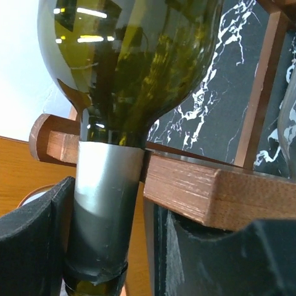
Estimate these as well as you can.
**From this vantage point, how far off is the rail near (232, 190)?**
Around 2.7in

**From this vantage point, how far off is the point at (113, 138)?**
Around 4.1in

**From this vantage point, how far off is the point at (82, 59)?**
Around 3.7in

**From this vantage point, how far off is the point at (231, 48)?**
Around 15.6in

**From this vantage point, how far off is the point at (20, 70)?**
Around 20.4in

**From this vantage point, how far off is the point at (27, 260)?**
Around 2.5in

